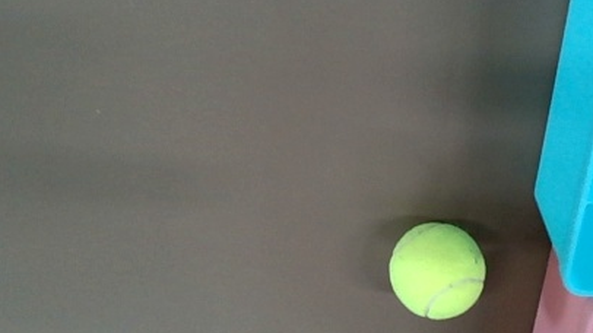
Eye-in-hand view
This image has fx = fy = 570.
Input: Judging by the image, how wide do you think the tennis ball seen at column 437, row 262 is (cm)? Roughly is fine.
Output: 7 centimeters wide.
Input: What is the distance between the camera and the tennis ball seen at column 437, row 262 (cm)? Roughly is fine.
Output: That's 39 centimeters.
